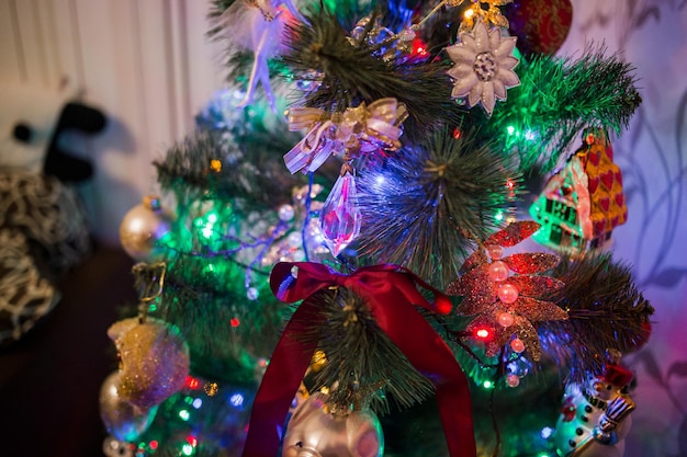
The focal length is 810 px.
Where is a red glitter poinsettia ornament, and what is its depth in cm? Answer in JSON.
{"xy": [507, 292], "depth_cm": 64.7}
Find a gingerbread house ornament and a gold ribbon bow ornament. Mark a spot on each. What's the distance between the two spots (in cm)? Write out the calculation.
Gingerbread house ornament: at (582, 198), depth ≈ 74.1 cm
Gold ribbon bow ornament: at (344, 132), depth ≈ 59.9 cm
Offset in the image plane ≈ 22.2 cm
Depth offset = 74.1 - 59.9 = 14.2 cm
Distance = √(offset in the image plane² + depth offset²) = √(22.2² + 14.2²) = 26.4 cm
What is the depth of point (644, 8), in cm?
94.6
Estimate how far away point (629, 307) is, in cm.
67.8
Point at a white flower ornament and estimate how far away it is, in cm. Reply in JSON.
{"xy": [483, 66], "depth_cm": 63.1}
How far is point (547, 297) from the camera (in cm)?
68.0
